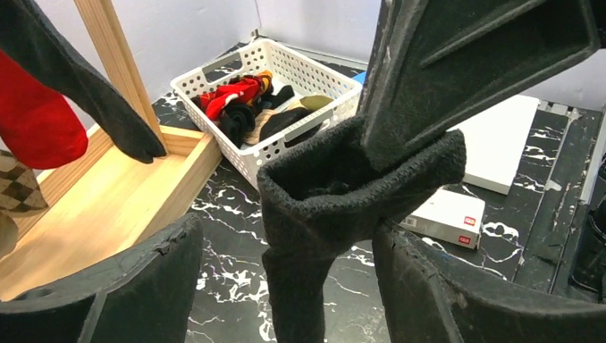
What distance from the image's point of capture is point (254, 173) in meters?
0.537

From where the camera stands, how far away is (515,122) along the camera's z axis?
60.8cm

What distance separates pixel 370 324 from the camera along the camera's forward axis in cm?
42.3

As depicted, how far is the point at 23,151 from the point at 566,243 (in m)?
0.641

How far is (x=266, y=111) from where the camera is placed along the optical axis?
657mm

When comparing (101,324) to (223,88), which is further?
(223,88)

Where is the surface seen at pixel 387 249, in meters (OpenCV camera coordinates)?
(0.027, 0.025, 0.126)

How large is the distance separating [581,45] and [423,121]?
0.053 m

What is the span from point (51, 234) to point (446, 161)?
608 mm

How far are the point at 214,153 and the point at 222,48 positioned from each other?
408 millimetres

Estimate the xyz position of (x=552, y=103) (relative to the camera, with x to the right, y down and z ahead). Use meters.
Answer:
(0.432, -0.118, 0.675)

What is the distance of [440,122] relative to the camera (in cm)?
13.1

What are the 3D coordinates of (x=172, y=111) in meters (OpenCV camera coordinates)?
(-0.261, -0.120, 0.763)

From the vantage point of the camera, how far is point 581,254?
1.476 feet

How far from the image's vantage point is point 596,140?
578 millimetres

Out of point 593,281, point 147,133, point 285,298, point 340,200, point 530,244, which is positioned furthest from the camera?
point 530,244

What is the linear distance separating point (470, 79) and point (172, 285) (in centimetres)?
11.5

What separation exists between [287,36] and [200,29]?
0.715 feet

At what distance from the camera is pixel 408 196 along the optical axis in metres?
0.126

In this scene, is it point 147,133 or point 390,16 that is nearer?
point 390,16

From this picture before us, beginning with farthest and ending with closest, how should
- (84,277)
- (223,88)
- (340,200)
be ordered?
(223,88) > (340,200) > (84,277)

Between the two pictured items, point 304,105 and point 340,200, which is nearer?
point 340,200

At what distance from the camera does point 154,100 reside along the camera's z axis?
79.9 centimetres
